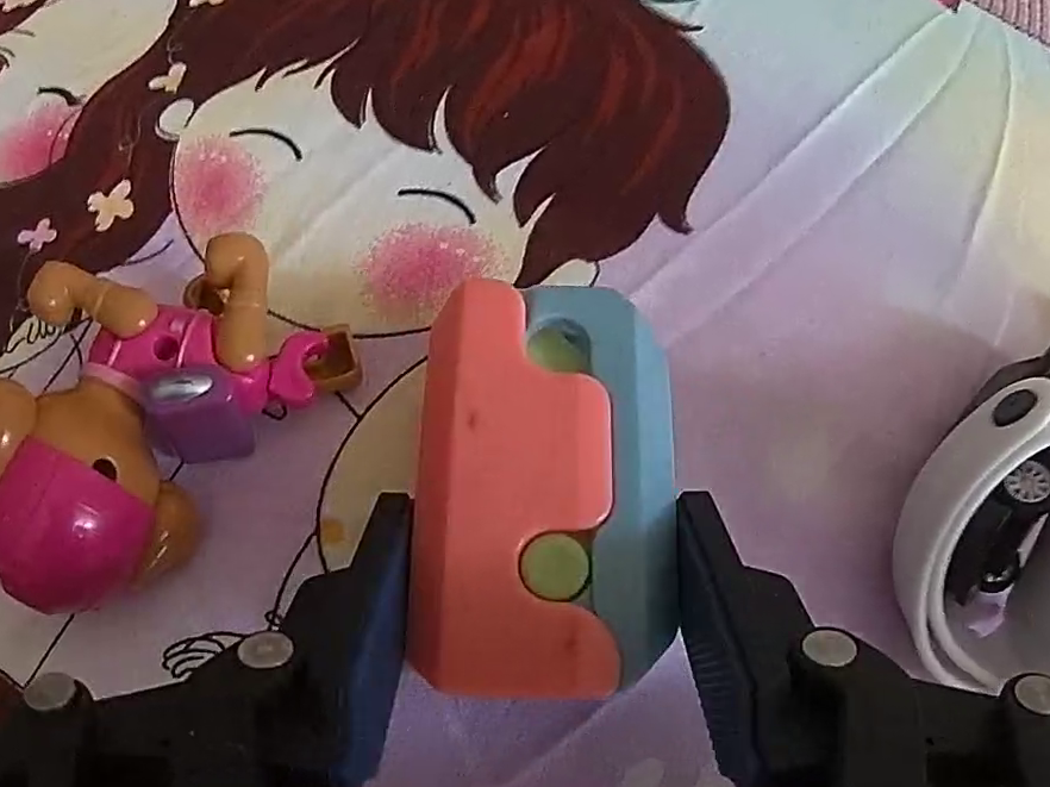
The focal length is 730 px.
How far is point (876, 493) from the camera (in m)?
0.138
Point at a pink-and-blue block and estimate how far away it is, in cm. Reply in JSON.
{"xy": [541, 482], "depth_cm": 10.9}
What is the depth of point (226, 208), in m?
0.157
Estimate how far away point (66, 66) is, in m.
0.172
